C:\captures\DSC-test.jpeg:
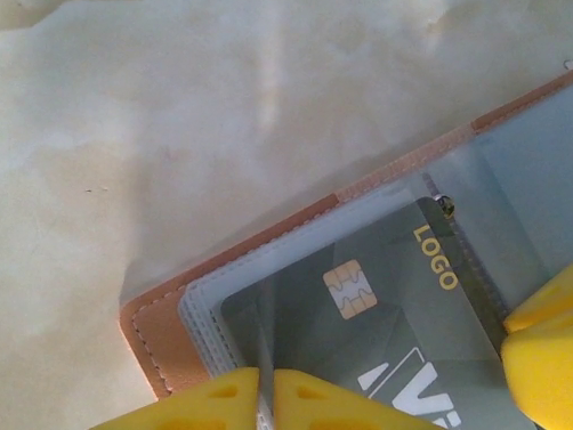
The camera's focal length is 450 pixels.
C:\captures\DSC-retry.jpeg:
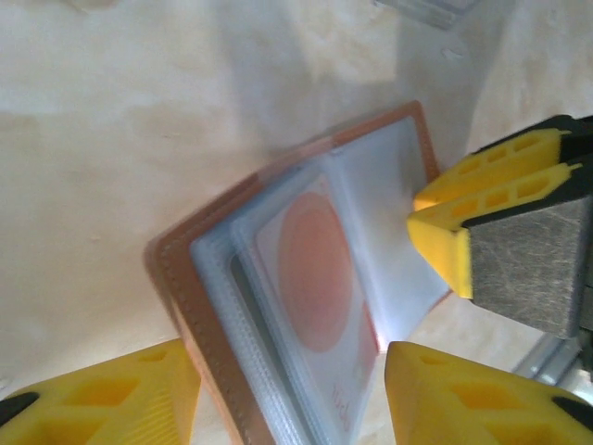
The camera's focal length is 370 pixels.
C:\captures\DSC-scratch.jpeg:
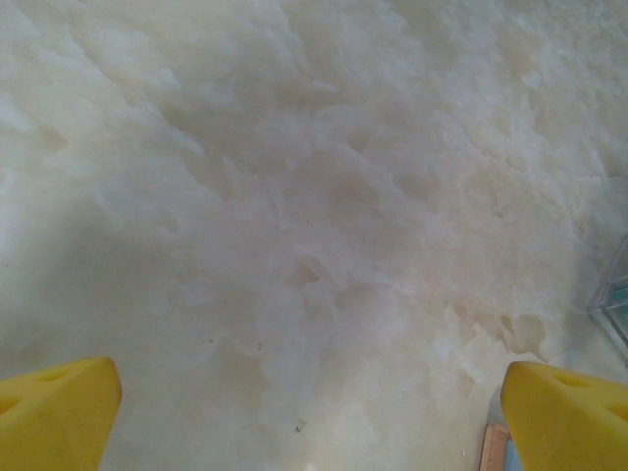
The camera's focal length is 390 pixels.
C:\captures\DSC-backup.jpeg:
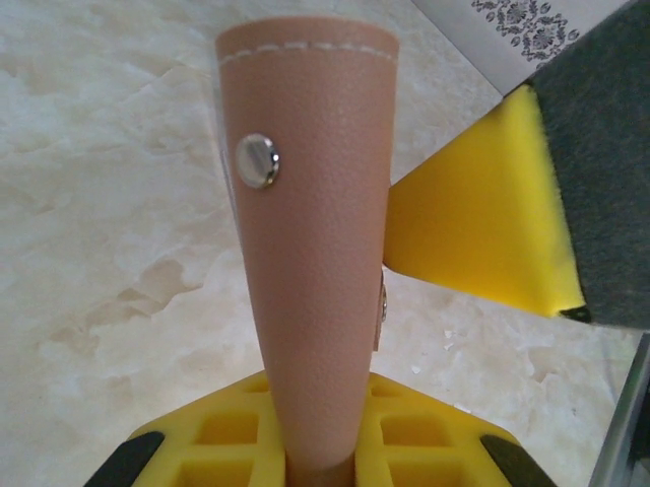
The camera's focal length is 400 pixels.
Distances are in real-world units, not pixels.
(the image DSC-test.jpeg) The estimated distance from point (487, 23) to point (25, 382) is 157 mm.
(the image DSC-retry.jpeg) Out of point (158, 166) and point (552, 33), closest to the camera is point (158, 166).
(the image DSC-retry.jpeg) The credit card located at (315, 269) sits 129 mm from the camera.
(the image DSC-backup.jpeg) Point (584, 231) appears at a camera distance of 54 mm.
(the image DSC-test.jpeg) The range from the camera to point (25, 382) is 88 mm.
